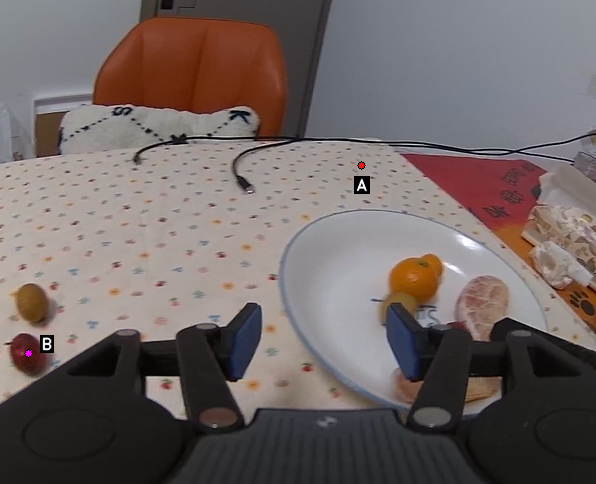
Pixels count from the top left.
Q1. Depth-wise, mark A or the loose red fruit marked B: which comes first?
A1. The loose red fruit marked B.

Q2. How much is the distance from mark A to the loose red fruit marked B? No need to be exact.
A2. Approximately 45cm.

